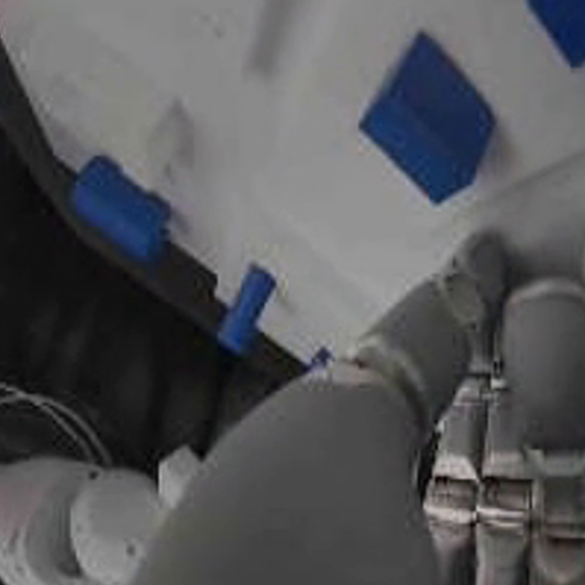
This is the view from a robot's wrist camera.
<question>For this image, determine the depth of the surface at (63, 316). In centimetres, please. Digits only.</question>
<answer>64.9</answer>
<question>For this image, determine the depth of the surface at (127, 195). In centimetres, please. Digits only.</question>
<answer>23.6</answer>
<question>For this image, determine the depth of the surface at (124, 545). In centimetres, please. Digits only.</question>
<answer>24.5</answer>
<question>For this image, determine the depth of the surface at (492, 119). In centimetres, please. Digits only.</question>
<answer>6.8</answer>
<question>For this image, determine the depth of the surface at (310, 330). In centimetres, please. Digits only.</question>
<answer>24.0</answer>
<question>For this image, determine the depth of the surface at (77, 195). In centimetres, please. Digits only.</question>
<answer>23.4</answer>
